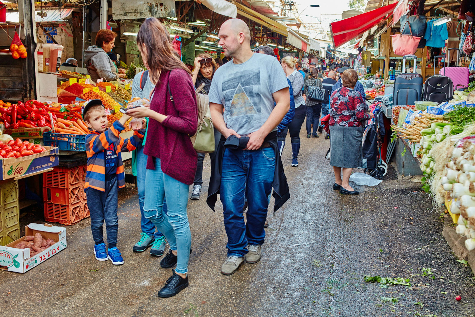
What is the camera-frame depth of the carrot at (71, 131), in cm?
464.5
